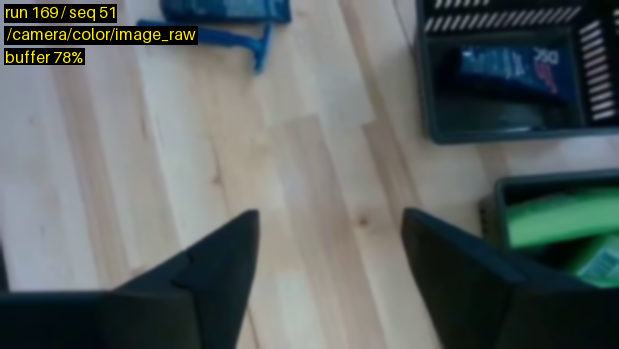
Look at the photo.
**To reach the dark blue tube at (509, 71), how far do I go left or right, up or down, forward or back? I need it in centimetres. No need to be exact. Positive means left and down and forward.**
-14, -5, 15

